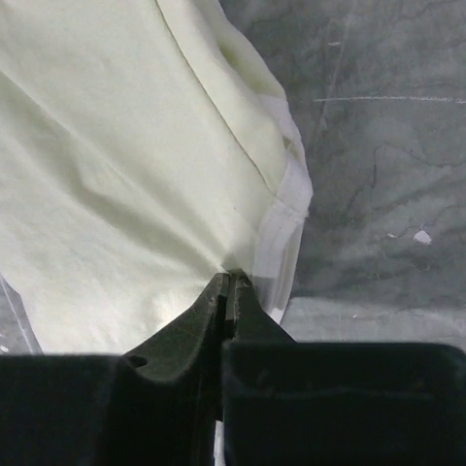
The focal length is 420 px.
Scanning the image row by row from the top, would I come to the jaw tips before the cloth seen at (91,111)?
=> No.
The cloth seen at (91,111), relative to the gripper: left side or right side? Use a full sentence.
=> From the hand's current position, the cloth seen at (91,111) is to the left.
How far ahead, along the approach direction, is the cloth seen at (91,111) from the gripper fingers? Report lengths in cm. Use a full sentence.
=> The cloth seen at (91,111) lies ahead of the gripper tips, along the gripper axis, by 3.2 cm.
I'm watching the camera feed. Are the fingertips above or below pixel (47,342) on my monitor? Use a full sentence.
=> The fingertips appear above pixel (47,342) in the photo.
